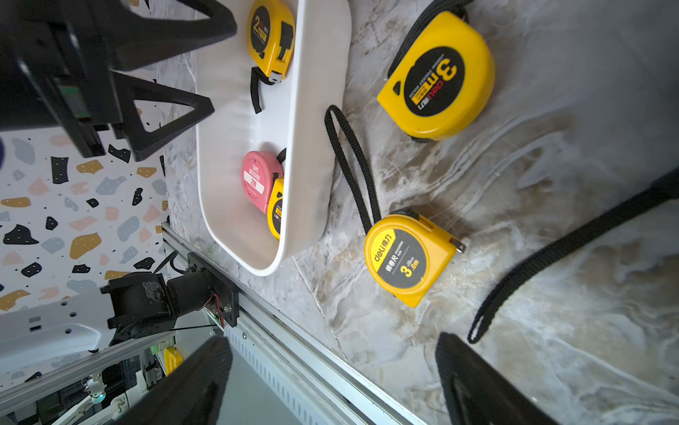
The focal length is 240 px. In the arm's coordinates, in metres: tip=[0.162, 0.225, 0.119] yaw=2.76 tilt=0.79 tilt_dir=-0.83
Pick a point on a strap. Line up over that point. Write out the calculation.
Strap: at (510, 285)
Spot straight below the gripper: (422, 279)
Gap right in the image ≈ 0.044 m
Gap up in the image ≈ 0.003 m
Image right, in the arm's axes = (cos(yaw), sin(yaw)) = (cos(2.76), sin(2.76)) = (-0.928, 0.372)
Image up, in the arm's axes = (-sin(yaw), cos(yaw)) = (-0.372, -0.928)
Move = gap right · image right + gap up · image up = 0.044 · (-0.928, 0.372) + 0.003 · (-0.372, -0.928) = (-0.042, 0.014) m
New position = tip + move = (0.162, 0.225) + (-0.042, 0.014) = (0.120, 0.239) m
Length of the move = √((-0.042)² + 0.014²) = 0.044 m
Already lined up (within 0.02 m)? 0.044 ≥ 0.02, so no
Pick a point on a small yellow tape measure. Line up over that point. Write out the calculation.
Small yellow tape measure: at (435, 95)
Spot straight below the gripper: (422, 279)
Gap right in the image ≈ 0.002 m
Gap up in the image ≈ 0.105 m
Image right, in the arm's axes = (cos(yaw), sin(yaw)) = (cos(2.76), sin(2.76)) = (-0.928, 0.372)
Image up, in the arm's axes = (-sin(yaw), cos(yaw)) = (-0.372, -0.928)
Move = gap right · image right + gap up · image up = 0.002 · (-0.928, 0.372) + 0.105 · (-0.372, -0.928) = (-0.041, -0.097) m
New position = tip + move = (0.162, 0.225) + (-0.041, -0.097) = (0.121, 0.128) m
Length of the move = √((-0.041)² + (-0.097)²) = 0.105 m
Already lined up (within 0.02 m)? 0.105 ≥ 0.02, so no
